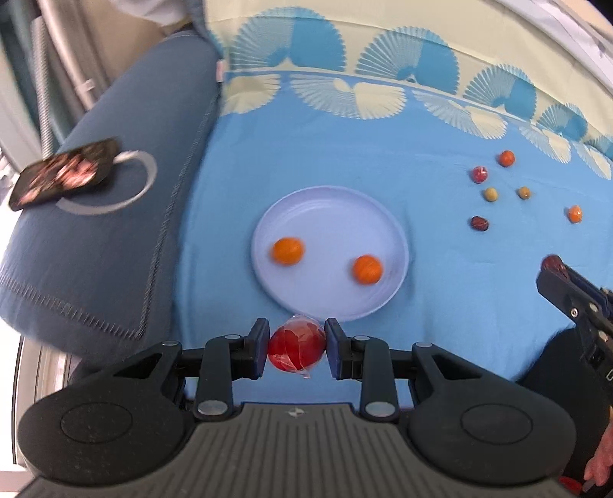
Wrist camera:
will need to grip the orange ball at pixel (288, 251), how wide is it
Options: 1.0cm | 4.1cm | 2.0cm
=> 4.1cm
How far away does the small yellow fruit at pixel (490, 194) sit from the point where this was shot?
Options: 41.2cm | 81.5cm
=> 41.2cm
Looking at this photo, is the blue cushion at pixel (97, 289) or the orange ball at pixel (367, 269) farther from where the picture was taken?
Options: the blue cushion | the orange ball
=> the orange ball
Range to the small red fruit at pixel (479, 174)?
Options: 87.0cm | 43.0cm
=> 43.0cm
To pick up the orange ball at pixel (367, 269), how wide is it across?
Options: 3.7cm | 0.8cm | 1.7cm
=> 3.7cm
